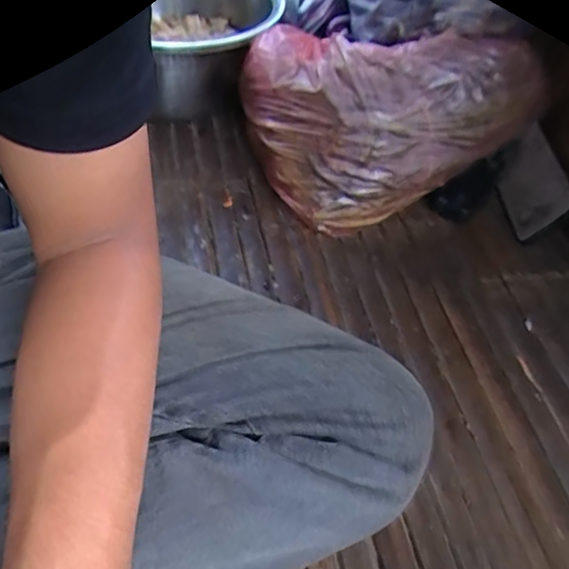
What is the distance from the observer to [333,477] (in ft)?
0.970

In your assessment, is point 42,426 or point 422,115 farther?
point 422,115

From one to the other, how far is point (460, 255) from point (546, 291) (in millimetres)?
99

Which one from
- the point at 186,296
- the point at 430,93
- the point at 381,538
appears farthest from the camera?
the point at 430,93

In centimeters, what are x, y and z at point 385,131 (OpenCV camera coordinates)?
(9.8, -14.9, 52.3)

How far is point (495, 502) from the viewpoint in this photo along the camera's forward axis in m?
0.426

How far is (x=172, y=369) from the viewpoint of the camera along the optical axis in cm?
31.7

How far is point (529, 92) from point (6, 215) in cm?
50.2

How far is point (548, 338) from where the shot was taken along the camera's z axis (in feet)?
1.763

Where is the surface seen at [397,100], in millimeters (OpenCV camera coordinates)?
(111, -181, 530)

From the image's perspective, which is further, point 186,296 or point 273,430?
point 186,296

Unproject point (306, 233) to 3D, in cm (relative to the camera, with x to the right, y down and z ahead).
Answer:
(2.4, -5.6, 58.9)

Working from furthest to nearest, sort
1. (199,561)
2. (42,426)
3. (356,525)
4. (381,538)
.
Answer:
(381,538), (356,525), (199,561), (42,426)

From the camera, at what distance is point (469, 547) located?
0.404 metres

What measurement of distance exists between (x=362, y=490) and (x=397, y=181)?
34.4 centimetres

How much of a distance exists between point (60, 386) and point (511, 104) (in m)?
0.528

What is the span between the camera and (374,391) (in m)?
0.318

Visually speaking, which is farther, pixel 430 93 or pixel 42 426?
pixel 430 93

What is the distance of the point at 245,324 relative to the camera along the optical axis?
1.120 feet

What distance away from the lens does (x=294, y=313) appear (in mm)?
365

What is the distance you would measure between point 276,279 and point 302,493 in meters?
0.285

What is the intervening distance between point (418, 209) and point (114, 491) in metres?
0.506

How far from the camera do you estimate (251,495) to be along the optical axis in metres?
0.286
